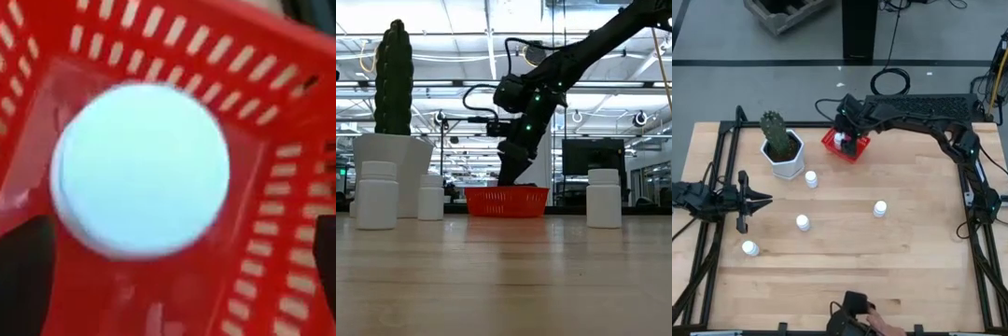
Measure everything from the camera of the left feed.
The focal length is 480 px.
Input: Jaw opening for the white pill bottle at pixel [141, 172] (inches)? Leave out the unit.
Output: 1.4
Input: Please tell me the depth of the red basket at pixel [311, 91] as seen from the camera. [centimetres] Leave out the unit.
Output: 14.0
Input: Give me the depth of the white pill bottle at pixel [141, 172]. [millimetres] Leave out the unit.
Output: 95
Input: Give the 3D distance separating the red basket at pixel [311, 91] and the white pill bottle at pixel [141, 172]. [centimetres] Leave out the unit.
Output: 7.1
